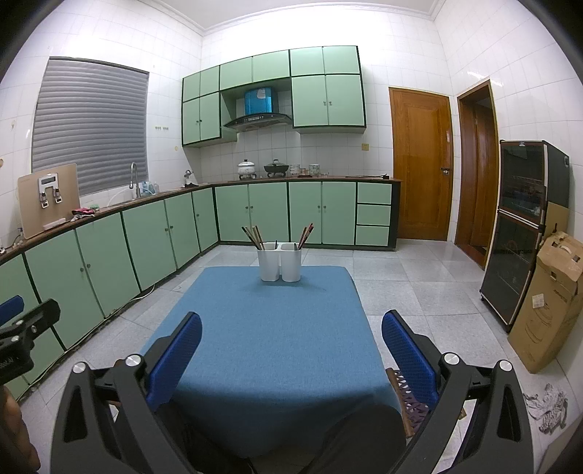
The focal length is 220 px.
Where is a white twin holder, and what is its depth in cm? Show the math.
Pixel: (278, 260)
Edge pixels: (259, 261), (300, 262)
Apparent size = sqrt((300 - 259)^2 + (262 - 261)^2) = 41 px
Actual size: about 14.5 cm
Depth = focal length * actual size / apparent size = 220 * 14.5 / 41 = 77.8 cm
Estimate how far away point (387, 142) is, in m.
2.416
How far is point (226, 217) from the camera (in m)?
2.666
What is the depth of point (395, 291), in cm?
157.5
